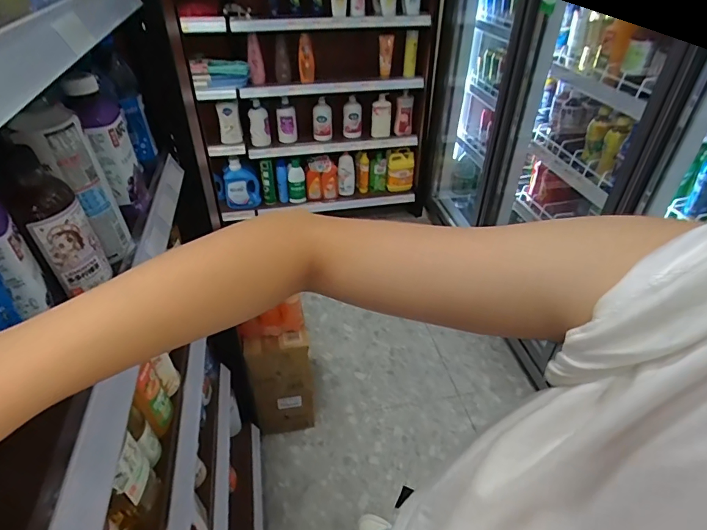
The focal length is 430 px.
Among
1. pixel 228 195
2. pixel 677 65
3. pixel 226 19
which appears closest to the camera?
pixel 677 65

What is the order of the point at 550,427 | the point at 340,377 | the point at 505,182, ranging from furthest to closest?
the point at 505,182, the point at 340,377, the point at 550,427

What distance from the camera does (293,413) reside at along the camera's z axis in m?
1.530

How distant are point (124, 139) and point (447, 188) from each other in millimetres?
2161

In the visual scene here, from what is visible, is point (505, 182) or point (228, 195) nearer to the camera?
point (505, 182)

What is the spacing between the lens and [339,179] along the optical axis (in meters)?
2.656

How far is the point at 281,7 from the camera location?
2015mm

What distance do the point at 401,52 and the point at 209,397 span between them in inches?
82.37

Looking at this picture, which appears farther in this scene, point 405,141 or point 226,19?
point 405,141

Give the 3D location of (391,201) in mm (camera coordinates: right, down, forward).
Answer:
(234, -397, 2698)

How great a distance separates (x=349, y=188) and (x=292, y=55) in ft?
2.710

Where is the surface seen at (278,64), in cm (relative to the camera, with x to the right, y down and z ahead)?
(-38.4, -103.0, 222.8)

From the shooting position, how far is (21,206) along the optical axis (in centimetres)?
40.7

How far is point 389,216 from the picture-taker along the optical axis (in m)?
2.800

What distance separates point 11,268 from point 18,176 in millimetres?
94

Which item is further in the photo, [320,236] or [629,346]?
[320,236]

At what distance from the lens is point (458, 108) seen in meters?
2.277

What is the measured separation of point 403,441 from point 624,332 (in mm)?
1504

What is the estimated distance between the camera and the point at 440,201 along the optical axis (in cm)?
261.3

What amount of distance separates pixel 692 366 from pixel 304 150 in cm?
241.2

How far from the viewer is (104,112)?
551 millimetres

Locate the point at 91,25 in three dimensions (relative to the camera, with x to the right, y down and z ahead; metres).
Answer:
(-0.267, -0.244, 0.443)

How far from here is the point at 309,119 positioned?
8.134ft
